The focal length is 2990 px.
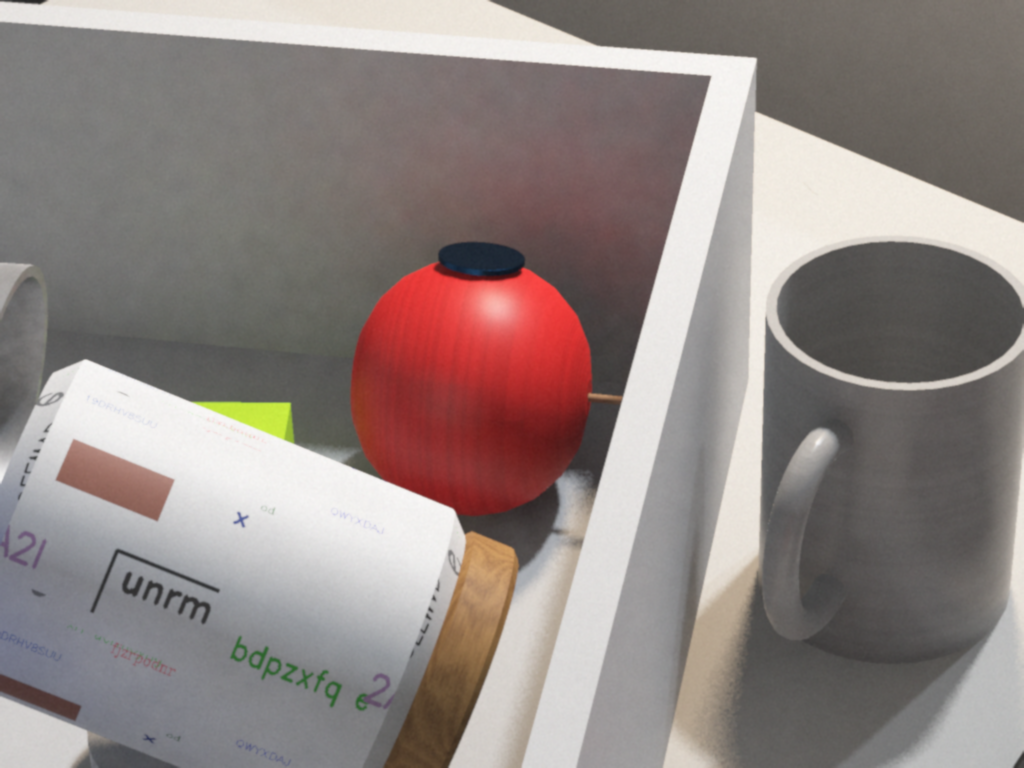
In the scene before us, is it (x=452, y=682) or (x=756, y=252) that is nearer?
(x=452, y=682)

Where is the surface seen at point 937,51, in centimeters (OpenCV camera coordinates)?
(16.9, -13.2, 119.2)

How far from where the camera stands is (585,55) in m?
0.899

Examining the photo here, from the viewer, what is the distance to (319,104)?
92.1cm

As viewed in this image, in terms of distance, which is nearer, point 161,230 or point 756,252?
point 161,230

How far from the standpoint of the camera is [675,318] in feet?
2.587

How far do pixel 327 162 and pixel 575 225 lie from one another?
0.262 feet

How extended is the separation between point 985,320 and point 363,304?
0.213 m

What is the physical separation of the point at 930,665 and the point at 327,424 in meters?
0.212

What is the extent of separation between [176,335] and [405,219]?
0.096m

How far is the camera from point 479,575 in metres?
0.747

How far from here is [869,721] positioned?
0.837 metres

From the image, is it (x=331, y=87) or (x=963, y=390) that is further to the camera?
(x=331, y=87)

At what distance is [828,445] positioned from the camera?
0.801 m

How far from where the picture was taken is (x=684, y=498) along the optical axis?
81.5 cm

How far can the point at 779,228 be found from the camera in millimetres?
1037

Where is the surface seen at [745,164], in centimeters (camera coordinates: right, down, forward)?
(7.0, -6.5, 89.2)

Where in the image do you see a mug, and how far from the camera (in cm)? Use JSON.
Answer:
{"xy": [889, 449], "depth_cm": 81.0}
